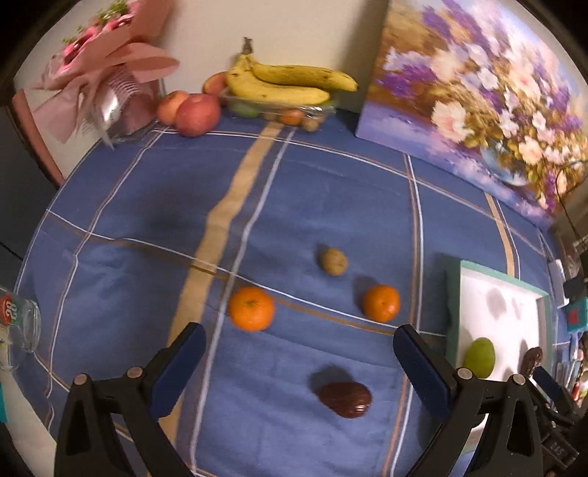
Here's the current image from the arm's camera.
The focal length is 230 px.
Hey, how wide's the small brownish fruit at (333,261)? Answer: 2.8 cm.
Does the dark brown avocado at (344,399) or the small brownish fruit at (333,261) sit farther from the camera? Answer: The small brownish fruit.
